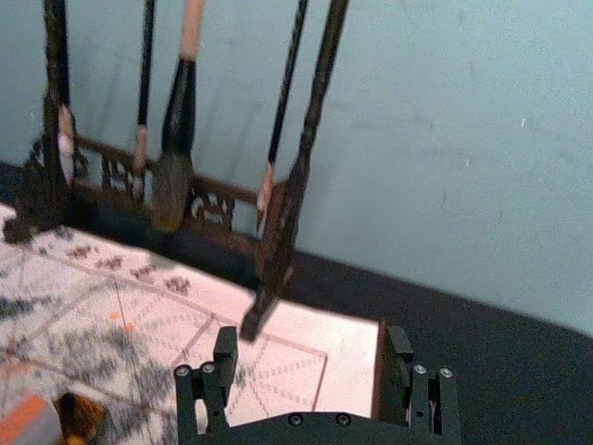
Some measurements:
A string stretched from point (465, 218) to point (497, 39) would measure 18 cm.
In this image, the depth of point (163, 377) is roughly 24 cm.
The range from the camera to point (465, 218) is 40 cm.
